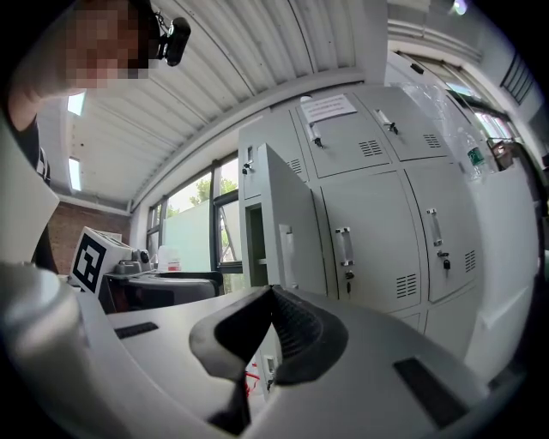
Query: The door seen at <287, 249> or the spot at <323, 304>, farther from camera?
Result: The door seen at <287, 249>
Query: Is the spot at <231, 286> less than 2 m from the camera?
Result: Yep
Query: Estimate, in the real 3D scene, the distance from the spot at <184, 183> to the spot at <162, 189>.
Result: 0.57 m
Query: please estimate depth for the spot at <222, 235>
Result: 1.57 m
